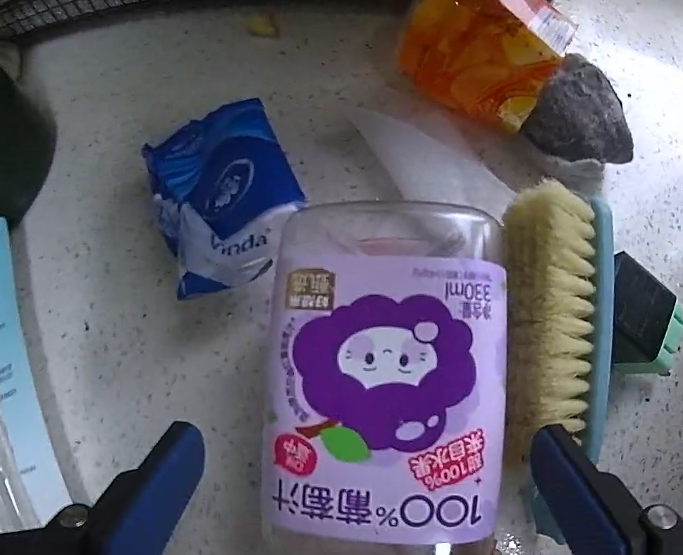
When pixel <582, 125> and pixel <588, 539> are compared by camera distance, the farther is pixel <582, 125>.
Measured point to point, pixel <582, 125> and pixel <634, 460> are 0.128 meters apart.
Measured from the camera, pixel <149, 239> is 0.160 meters away.
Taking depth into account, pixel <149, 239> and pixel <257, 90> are 0.078 meters apart.
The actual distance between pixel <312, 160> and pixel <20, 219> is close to 0.150 meters.
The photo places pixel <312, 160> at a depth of 0.160 meters.
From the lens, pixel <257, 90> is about 0.173 meters away.
